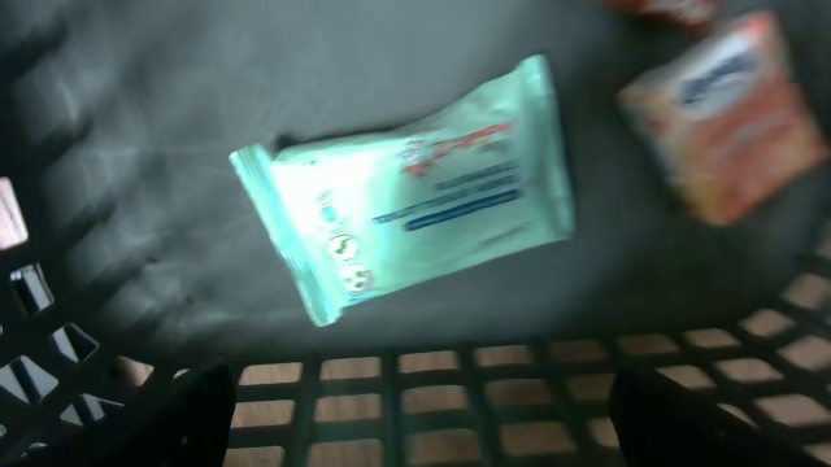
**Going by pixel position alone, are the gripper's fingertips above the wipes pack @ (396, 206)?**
no

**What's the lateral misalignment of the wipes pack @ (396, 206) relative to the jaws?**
left: 8mm

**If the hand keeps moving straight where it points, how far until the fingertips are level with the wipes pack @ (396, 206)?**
~89mm

